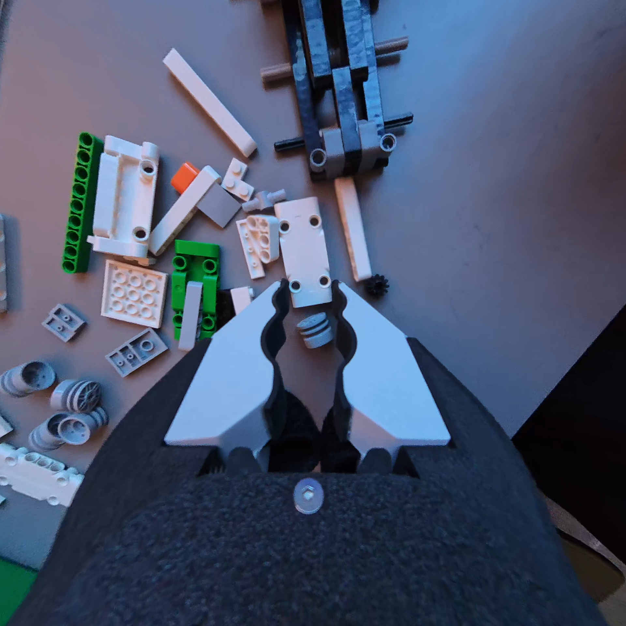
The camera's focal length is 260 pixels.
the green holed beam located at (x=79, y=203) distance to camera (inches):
5.4
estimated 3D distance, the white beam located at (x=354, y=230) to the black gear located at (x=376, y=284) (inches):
1.3
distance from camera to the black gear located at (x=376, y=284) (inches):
5.9
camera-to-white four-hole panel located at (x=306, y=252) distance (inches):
5.7
